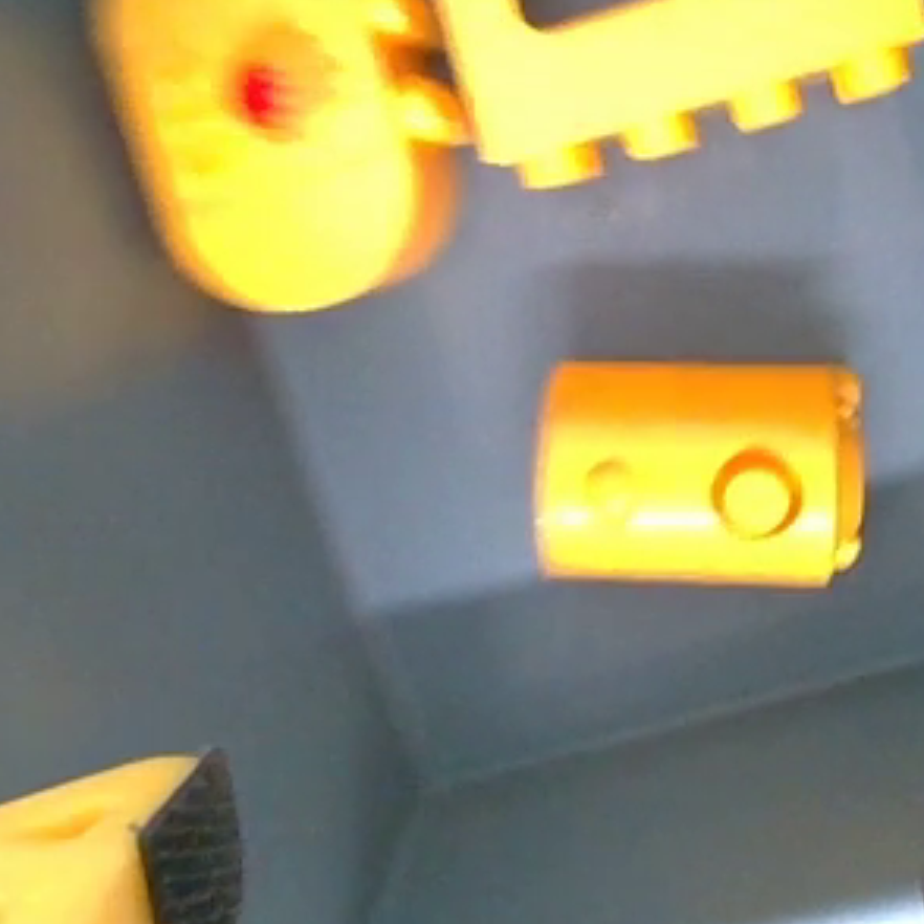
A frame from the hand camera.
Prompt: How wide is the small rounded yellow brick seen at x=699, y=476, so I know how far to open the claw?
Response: 3.3cm

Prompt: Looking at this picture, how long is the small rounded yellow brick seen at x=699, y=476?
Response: 4.9cm

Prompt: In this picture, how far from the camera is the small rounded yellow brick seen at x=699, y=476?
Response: 18.1cm

